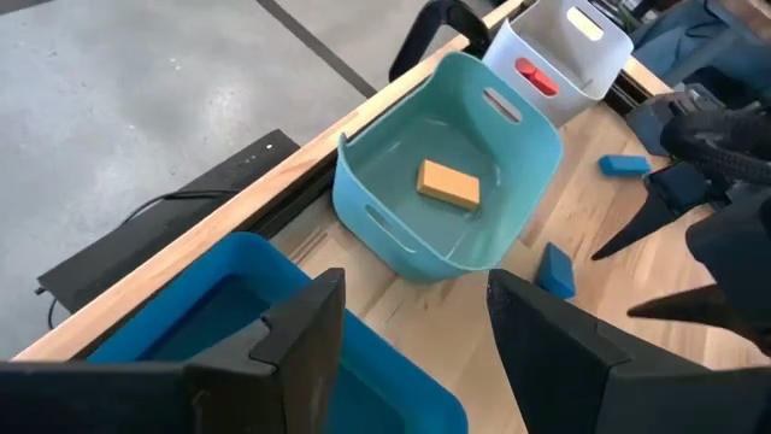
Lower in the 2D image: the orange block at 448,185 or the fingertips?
The fingertips are lower in the 2D image.
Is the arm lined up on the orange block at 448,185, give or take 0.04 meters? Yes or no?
No
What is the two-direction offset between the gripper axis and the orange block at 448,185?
It's 4.6 centimeters to the right and 4.0 centimeters down.
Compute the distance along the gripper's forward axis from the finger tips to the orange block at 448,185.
Looks like 26.5 centimeters.
